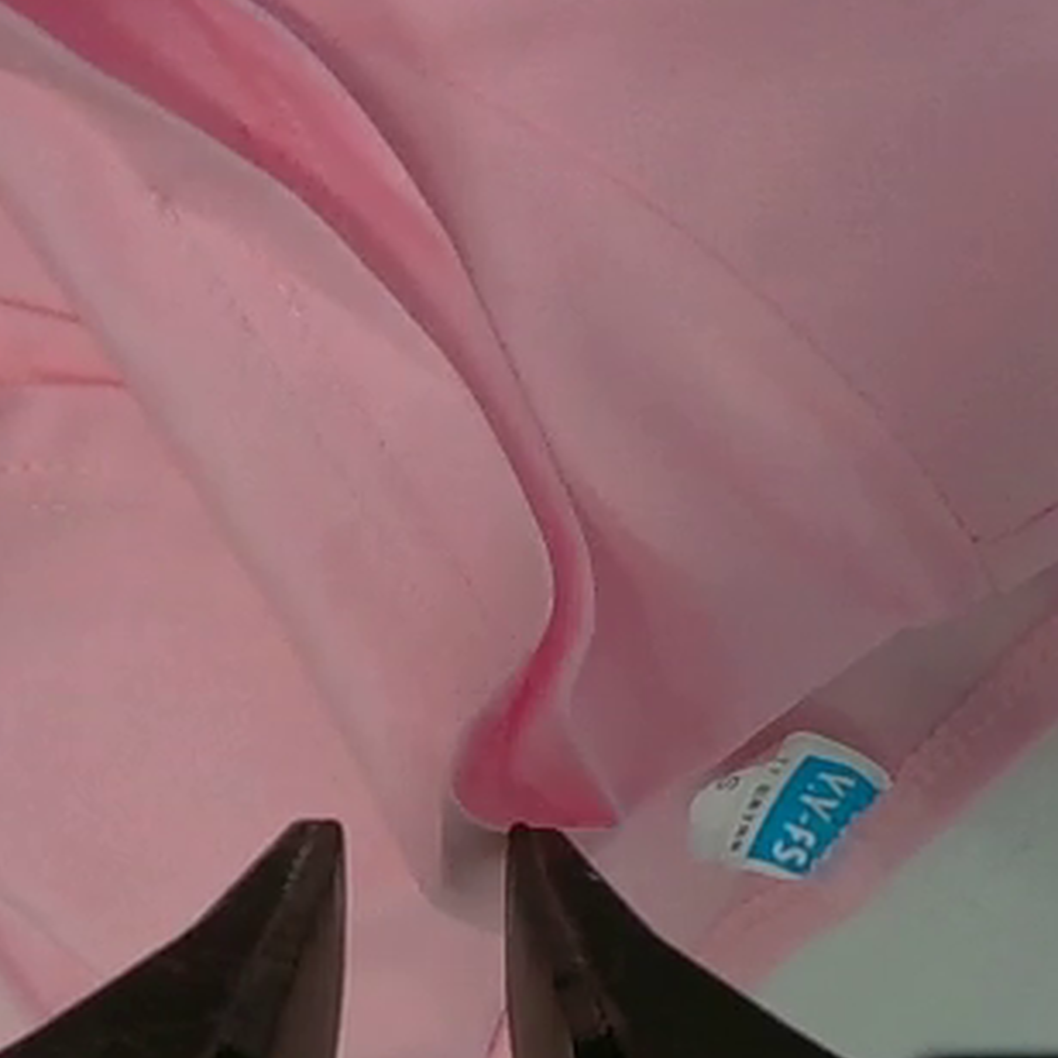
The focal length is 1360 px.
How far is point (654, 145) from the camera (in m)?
0.17
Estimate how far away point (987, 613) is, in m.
0.19
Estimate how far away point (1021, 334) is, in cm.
17.5
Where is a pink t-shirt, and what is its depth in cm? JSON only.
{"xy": [369, 290], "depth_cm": 16.7}
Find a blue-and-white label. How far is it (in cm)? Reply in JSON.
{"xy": [795, 808], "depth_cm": 20.9}
